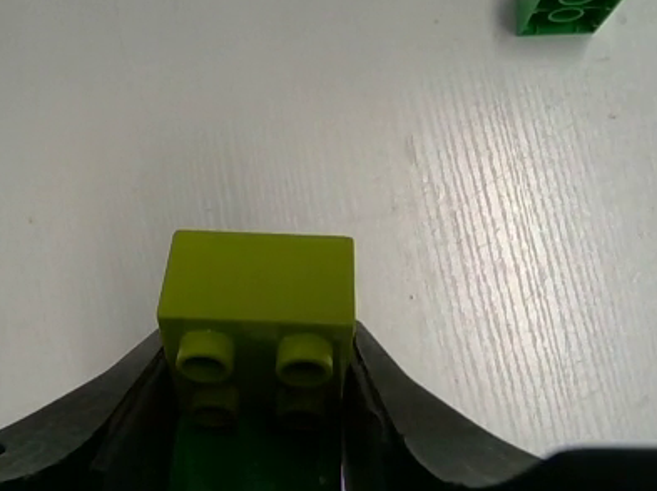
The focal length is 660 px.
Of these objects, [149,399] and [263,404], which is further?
[263,404]

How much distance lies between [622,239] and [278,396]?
0.204 m

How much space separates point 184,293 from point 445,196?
189 mm

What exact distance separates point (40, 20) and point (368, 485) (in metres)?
0.283

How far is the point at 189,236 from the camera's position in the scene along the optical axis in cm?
11.3

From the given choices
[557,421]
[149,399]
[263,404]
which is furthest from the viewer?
[557,421]

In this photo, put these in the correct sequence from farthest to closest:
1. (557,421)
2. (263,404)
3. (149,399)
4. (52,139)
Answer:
(52,139)
(557,421)
(263,404)
(149,399)

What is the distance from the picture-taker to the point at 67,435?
0.081 metres

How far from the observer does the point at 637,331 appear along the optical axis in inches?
10.54

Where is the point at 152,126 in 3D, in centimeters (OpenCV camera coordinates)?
(-7.8, -5.3, 28.9)

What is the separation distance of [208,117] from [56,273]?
0.321 ft

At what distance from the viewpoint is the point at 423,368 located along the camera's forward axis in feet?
0.895

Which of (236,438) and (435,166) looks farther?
(435,166)

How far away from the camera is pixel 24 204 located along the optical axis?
0.291 metres

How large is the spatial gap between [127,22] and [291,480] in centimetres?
24.2

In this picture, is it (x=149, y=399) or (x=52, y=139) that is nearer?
(x=149, y=399)

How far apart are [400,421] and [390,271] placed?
0.618ft

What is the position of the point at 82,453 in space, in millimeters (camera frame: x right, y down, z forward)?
(-29, 24, 74)

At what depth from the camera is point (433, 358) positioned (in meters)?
0.273

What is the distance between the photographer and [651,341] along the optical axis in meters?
0.267

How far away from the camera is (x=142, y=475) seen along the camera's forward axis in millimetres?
94

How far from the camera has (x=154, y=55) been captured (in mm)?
291

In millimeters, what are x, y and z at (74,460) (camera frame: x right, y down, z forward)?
(-28, 24, 71)
